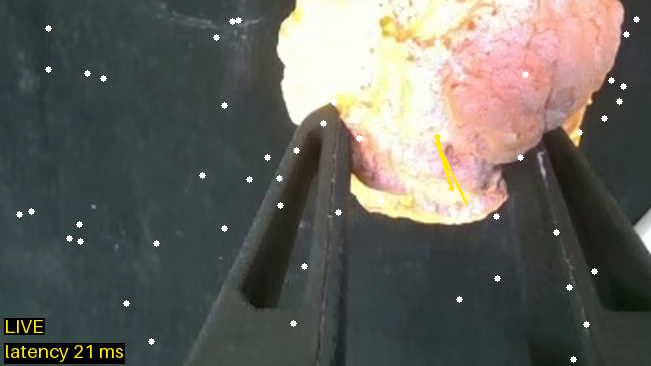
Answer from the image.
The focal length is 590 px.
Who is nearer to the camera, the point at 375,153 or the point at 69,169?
Comparing the point at 375,153 and the point at 69,169, the smaller distance from the camera belongs to the point at 375,153.
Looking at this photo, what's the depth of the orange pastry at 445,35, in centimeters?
The orange pastry at 445,35 has a depth from the camera of 9.8 cm.
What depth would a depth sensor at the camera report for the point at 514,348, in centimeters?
The point at 514,348 sits 19.0 cm from the camera.
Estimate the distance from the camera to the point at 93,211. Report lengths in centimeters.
The camera is separated from the point at 93,211 by 19.1 cm.
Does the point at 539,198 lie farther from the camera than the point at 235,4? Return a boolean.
False
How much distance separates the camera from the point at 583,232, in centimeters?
The estimated depth of the point at 583,232 from the camera is 9.0 cm.
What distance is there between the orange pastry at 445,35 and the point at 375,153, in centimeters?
As the crow flies, the orange pastry at 445,35 to the point at 375,153 is 2.7 cm.
